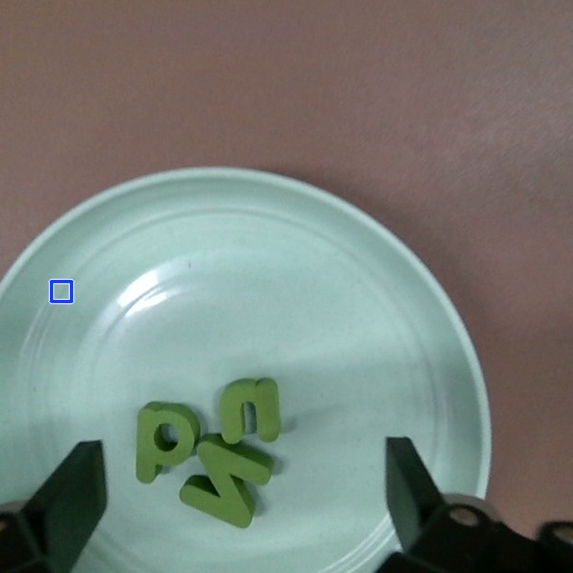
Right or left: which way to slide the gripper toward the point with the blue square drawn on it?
left
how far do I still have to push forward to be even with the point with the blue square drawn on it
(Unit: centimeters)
roughly 3.9 cm
